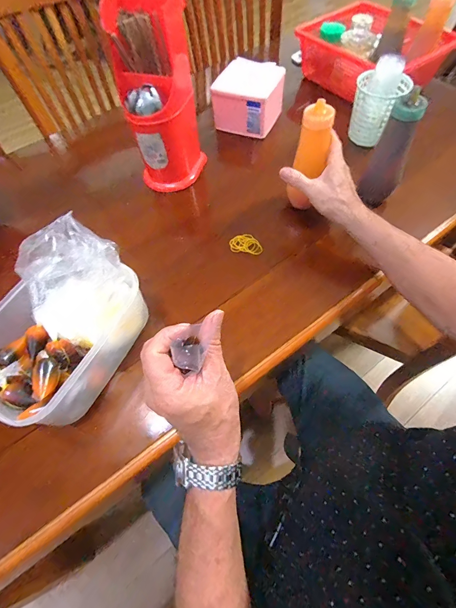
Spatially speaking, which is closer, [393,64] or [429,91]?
[393,64]

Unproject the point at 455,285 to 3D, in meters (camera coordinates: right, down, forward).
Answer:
(0.289, -0.024, 0.385)

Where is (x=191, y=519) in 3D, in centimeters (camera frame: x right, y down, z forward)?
(-3.2, 19.3, 27.4)

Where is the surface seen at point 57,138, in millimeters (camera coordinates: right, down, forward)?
(-489, -473, 872)

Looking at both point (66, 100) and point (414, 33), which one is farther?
point (66, 100)

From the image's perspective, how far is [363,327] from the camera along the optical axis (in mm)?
763

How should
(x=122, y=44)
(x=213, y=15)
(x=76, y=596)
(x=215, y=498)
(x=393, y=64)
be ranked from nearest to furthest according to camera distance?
(x=215, y=498), (x=122, y=44), (x=393, y=64), (x=213, y=15), (x=76, y=596)

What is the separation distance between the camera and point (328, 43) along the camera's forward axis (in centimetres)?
65.5

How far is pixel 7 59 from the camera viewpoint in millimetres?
733

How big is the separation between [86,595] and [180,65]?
55.44 inches

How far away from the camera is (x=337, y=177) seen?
1.508ft

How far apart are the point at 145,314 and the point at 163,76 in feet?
1.282

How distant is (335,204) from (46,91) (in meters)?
0.843

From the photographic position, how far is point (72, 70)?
80.8cm

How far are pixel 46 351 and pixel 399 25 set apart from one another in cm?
90.8

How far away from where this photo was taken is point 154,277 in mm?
1035

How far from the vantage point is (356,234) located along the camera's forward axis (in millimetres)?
454

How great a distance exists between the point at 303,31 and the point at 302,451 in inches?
33.92

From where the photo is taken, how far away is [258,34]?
0.882m

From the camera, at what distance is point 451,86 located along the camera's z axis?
666mm

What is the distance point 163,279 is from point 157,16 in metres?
0.689

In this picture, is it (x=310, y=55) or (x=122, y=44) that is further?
(x=310, y=55)

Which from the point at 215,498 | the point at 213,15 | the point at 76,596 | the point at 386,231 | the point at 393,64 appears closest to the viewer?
the point at 215,498
